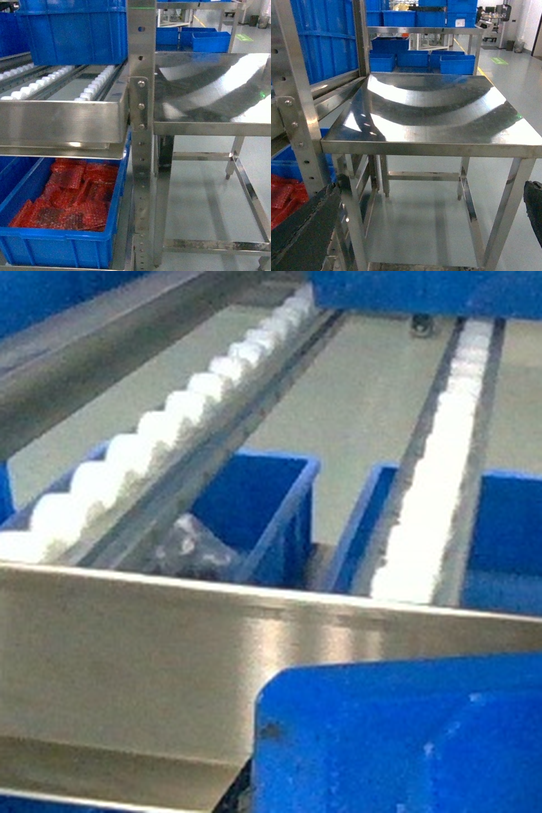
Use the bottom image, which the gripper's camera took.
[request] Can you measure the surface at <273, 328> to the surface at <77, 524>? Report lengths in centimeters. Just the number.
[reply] 32.5
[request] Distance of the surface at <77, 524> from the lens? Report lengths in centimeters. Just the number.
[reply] 39.6
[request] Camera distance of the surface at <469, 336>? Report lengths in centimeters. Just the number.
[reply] 64.7
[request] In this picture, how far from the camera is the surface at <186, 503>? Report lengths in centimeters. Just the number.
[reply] 47.6
